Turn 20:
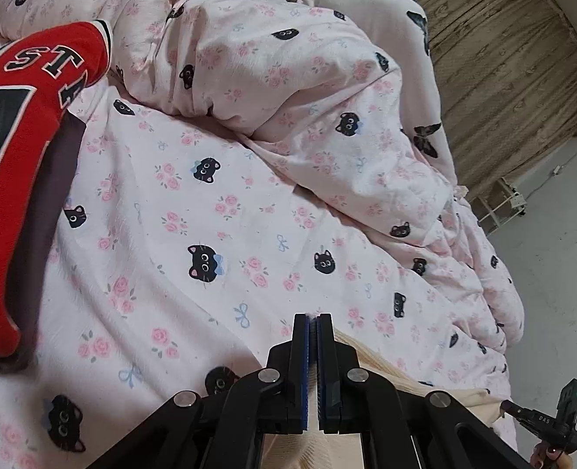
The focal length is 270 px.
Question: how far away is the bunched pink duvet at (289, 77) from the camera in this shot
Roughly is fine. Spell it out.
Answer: Twenty-six centimetres.

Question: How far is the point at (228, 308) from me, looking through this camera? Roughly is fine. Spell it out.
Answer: Twenty centimetres.

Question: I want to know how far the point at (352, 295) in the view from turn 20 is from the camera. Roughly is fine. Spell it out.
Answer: Twenty-nine centimetres.

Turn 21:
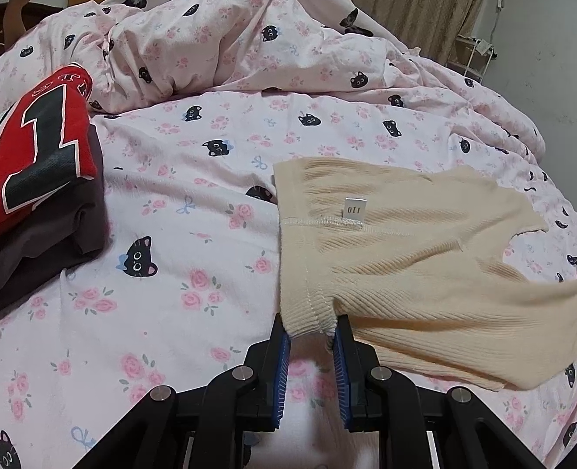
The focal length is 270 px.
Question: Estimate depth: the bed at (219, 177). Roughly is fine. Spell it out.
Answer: Twenty-three centimetres.

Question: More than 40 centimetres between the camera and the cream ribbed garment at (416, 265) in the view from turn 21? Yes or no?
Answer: No.

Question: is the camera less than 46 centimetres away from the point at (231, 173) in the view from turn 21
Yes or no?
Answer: Yes.

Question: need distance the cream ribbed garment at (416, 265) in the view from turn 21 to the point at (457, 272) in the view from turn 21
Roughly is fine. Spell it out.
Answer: Four centimetres.

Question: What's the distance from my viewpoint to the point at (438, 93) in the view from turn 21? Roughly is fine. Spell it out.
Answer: Forty centimetres.

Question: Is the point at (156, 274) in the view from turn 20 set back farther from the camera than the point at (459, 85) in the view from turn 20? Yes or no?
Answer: No.

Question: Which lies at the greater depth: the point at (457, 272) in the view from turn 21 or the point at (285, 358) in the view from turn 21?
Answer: The point at (457, 272) in the view from turn 21.

